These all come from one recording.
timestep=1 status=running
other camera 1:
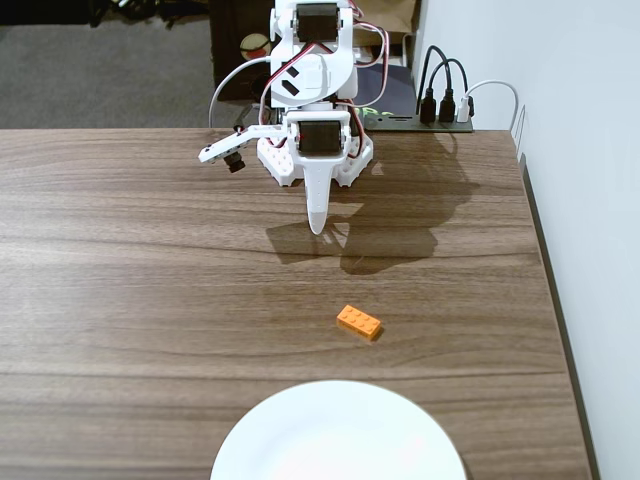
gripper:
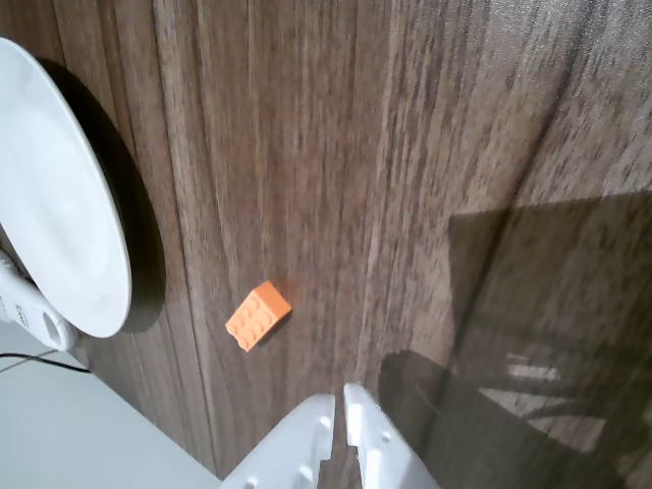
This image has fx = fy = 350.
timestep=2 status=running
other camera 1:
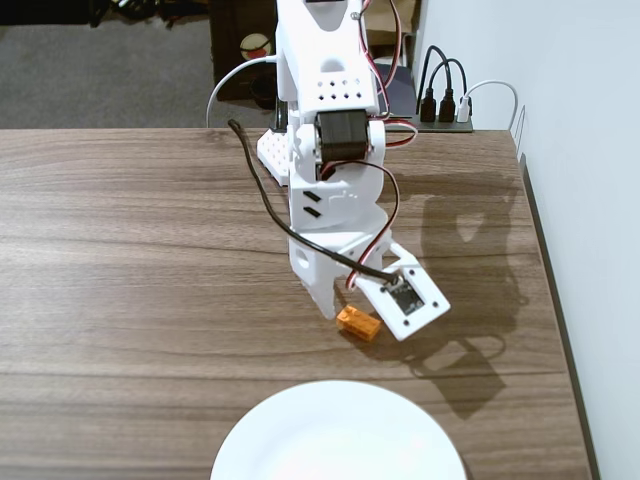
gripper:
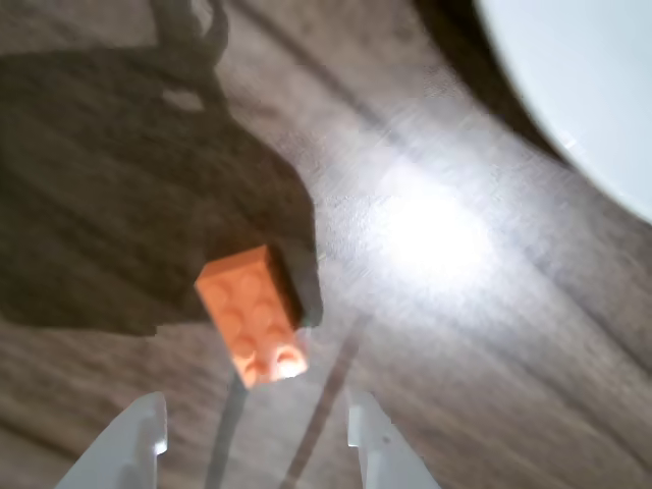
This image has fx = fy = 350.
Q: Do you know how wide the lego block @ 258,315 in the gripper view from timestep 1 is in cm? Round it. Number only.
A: 2
